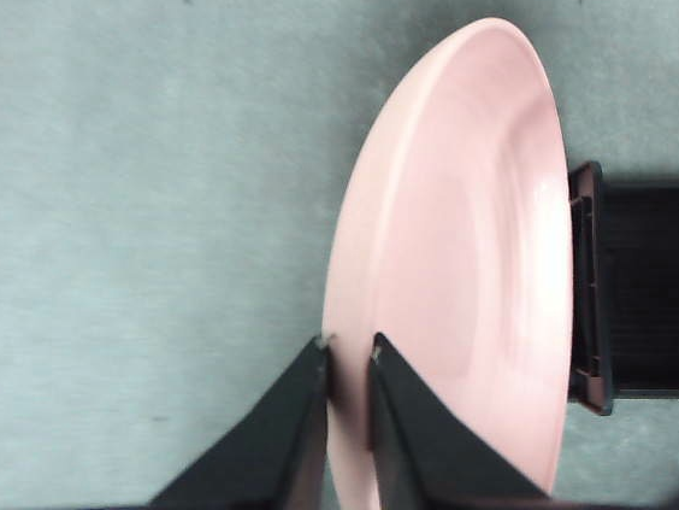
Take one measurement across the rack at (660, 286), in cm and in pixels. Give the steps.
Physical span ≈ 11.2 cm
Edges: (647, 180), (647, 398)
Span in the image = 398 - 180 = 218 px
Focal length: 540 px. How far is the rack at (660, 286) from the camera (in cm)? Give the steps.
Distance from the camera = focal length · physical span / span in the image = 540 · 11.2 / 218 = 27.7 cm
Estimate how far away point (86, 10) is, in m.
0.342
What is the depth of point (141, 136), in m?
0.330
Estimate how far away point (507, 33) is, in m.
0.159
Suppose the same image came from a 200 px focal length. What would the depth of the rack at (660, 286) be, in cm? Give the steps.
Distance from the camera = focal length · physical span / span in the image = 200 · 11.2 / 218 = 10.3 cm
